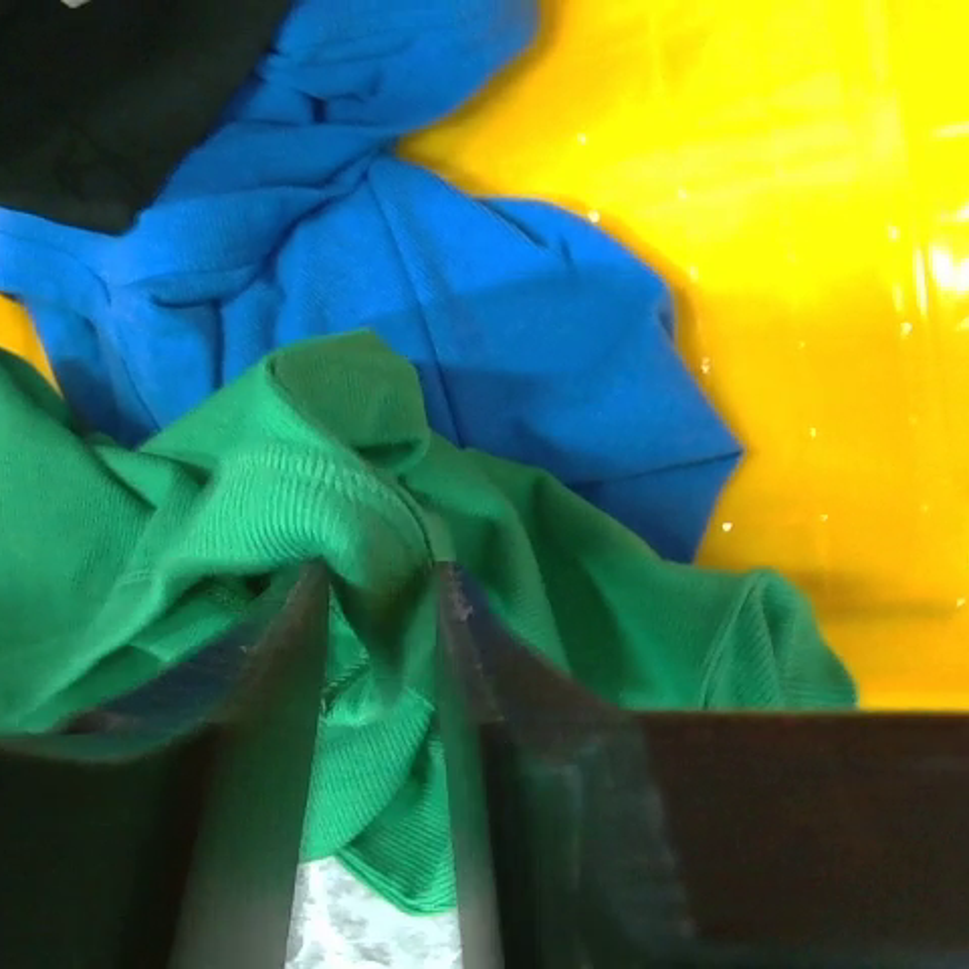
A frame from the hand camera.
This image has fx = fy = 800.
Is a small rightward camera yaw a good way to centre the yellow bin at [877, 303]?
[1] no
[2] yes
2

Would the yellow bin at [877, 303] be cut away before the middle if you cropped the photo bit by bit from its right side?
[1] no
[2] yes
2

